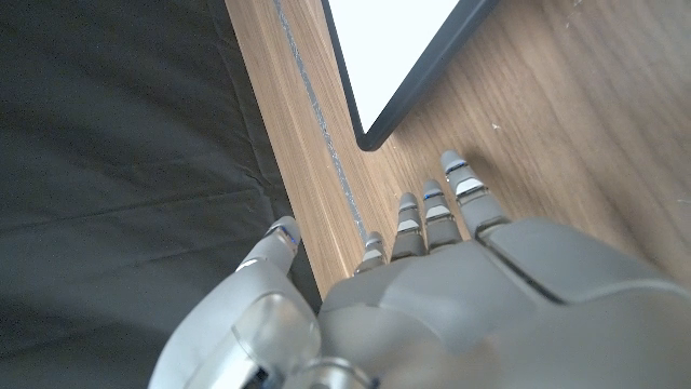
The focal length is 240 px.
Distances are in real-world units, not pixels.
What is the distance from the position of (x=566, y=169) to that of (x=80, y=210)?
0.675 m

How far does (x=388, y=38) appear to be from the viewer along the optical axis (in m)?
0.169

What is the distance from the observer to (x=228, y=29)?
0.678 metres

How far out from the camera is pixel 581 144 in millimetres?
148

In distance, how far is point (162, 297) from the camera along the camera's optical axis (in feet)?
1.467

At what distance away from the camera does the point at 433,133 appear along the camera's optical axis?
0.757 feet

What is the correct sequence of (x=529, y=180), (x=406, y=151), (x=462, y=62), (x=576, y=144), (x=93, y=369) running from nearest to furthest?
(x=576, y=144)
(x=529, y=180)
(x=462, y=62)
(x=406, y=151)
(x=93, y=369)

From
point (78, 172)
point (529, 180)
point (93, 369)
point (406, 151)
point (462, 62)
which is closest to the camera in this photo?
point (529, 180)

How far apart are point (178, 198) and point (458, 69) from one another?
545 mm

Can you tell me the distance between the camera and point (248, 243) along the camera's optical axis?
1.785ft

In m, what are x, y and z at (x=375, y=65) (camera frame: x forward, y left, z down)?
(0.184, -0.027, -0.095)

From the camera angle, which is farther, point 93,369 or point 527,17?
point 93,369

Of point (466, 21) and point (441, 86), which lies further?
point (441, 86)

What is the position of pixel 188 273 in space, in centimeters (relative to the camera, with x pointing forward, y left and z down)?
(47.7, 30.1, 13.4)

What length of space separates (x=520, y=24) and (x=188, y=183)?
23.01 inches

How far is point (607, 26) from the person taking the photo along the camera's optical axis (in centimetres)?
13.0

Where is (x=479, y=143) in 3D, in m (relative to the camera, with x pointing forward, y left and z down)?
(0.198, -0.115, -0.044)

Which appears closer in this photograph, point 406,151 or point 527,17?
point 527,17

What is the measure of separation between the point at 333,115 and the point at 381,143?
0.619 feet

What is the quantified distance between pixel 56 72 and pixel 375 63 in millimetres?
677

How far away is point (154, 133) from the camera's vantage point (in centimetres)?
52.4

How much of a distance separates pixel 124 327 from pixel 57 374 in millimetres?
85

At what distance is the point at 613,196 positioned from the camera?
0.464 feet
